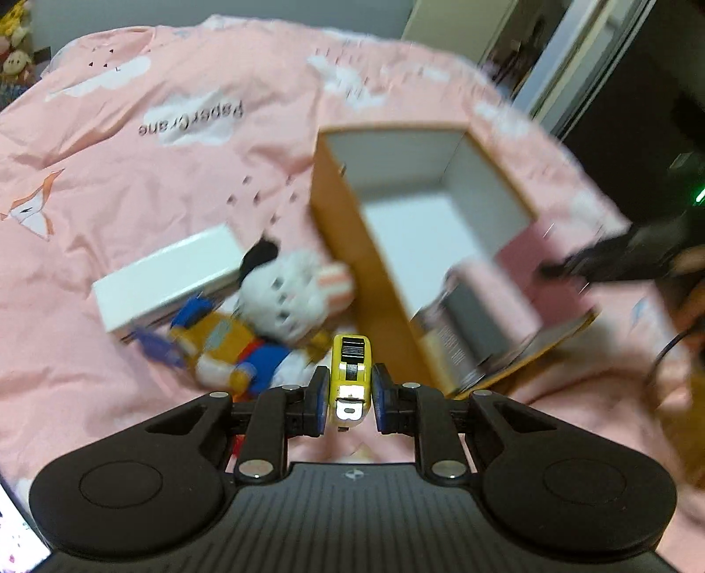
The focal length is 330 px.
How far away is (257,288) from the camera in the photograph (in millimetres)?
262

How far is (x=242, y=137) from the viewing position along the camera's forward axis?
42.7cm

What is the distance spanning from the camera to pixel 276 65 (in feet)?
1.452

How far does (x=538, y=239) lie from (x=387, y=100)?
0.520 meters

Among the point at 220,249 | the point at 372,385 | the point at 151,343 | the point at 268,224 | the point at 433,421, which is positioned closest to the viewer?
the point at 433,421

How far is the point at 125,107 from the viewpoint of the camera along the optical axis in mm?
347

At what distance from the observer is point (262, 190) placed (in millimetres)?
385

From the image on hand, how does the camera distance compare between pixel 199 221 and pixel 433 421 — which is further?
pixel 199 221

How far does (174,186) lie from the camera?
0.346m

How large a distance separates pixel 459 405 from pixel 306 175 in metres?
0.402

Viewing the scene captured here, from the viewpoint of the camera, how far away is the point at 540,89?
220.6cm

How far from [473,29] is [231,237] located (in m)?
2.339

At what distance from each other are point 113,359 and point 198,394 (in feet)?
0.251

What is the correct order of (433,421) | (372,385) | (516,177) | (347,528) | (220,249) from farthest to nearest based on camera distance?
(516,177)
(220,249)
(372,385)
(433,421)
(347,528)

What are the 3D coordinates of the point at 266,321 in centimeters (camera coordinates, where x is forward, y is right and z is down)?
(26.1, -7.5, 2.1)

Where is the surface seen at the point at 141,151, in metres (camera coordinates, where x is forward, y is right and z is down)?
(0.348, -0.297, -0.197)

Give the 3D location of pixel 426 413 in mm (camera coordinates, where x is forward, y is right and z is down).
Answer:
(83, 18, 31)

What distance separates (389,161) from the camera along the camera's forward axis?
393 millimetres

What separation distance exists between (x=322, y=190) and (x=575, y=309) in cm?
27.8

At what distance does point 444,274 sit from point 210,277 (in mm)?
263

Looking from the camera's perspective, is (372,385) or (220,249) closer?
(372,385)

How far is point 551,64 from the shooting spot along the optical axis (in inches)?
78.71

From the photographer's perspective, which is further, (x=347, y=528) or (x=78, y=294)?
(x=78, y=294)
